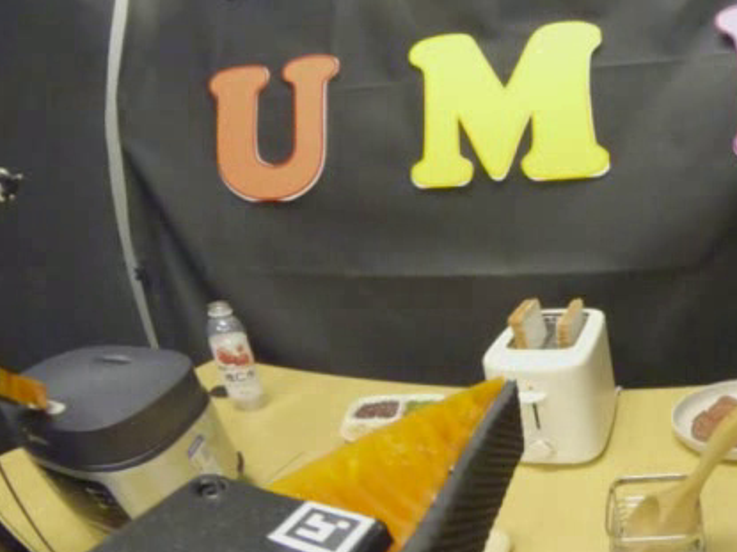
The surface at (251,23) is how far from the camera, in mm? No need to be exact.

About 1100 millimeters.

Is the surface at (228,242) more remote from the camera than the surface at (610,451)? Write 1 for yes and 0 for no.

1

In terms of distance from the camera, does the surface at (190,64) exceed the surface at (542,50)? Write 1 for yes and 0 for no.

1

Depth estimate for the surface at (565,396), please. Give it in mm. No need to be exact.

590 millimeters, roughly.

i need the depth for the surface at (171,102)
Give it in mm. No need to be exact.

Estimated at 1201 millimeters.

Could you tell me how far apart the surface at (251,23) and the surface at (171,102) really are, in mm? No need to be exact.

I get 272 millimeters.

